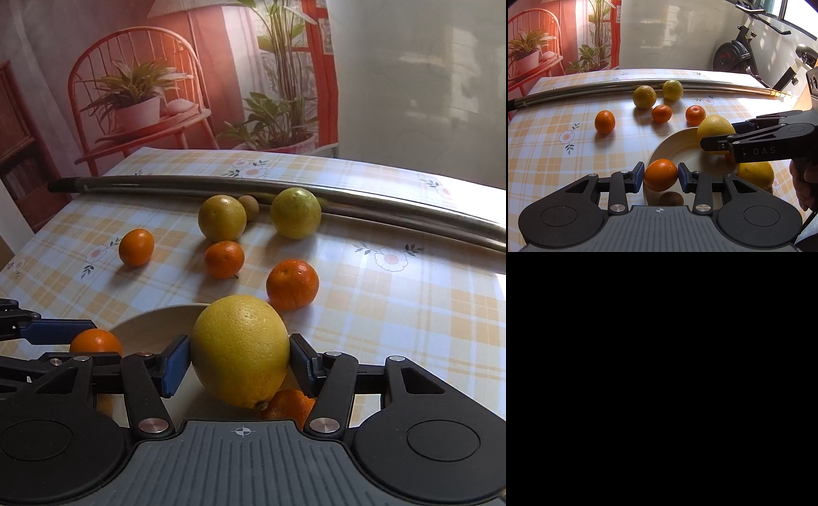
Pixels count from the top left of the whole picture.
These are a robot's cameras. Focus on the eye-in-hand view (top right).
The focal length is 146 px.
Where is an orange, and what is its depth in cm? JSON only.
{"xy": [661, 174], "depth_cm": 13.0}
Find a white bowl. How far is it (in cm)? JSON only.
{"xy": [663, 147], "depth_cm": 19.8}
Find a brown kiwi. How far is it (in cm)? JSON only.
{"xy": [671, 198], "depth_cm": 15.3}
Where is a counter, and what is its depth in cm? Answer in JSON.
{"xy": [546, 155], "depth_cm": 18.4}
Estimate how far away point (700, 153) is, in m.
0.225
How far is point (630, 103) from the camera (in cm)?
29.6
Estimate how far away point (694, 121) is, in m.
0.259
